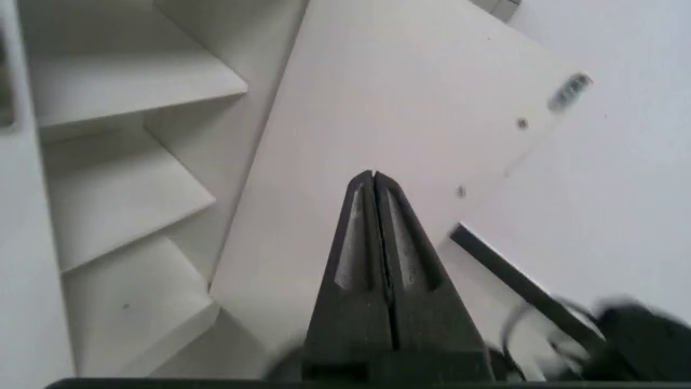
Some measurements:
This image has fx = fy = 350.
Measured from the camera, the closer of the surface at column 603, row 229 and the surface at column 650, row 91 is the surface at column 650, row 91.
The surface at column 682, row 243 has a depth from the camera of one hundred eleven centimetres.
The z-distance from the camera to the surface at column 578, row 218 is one hundred twenty-two centimetres.
